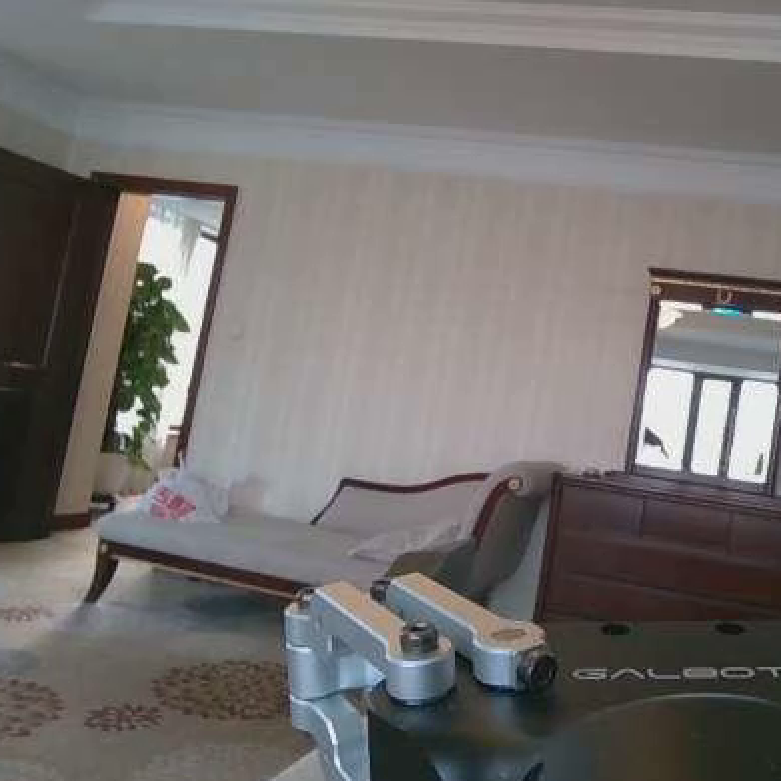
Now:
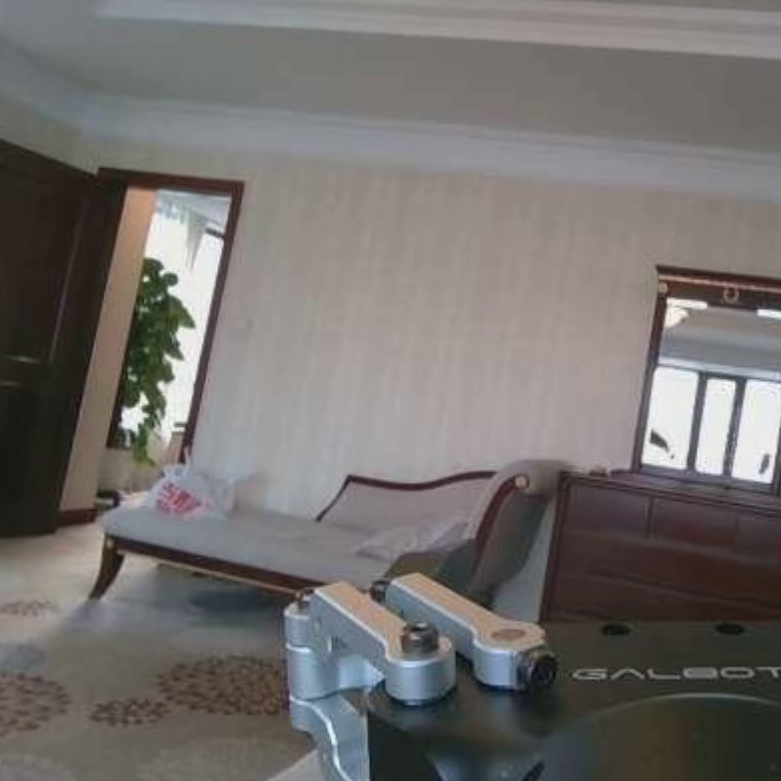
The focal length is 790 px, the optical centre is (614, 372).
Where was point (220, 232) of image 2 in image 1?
[214, 236]
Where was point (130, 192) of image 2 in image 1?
[123, 197]
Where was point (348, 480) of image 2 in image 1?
[343, 483]
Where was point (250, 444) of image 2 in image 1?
[245, 448]
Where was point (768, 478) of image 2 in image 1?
[762, 479]
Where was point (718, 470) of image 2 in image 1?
[713, 471]
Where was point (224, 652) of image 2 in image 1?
[219, 656]
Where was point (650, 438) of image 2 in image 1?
[644, 439]
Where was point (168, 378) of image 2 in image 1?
[163, 382]
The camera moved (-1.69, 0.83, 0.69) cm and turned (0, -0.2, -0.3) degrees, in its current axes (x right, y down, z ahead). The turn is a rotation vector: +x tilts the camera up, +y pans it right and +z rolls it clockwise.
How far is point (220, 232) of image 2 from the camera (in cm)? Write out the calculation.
Match in image 1: (214, 236)
Lens distortion: small
Corrected for the turn = (214, 236) rotated by (0, 0.2, 0.3) degrees = (218, 234)
Parallax in x = 218 - 220 = -2 px, too small to triangulate
Depth by eye ~ 437.8 cm
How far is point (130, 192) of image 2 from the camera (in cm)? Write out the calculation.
Match in image 1: (123, 197)
Lens distortion: small
Corrected for the turn = (123, 197) rotated by (0, 0.2, 0.3) degrees = (128, 195)
Parallax in y = 195 - 192 = 3 px, too small to triangulate
Depth by eye ~ 446.9 cm
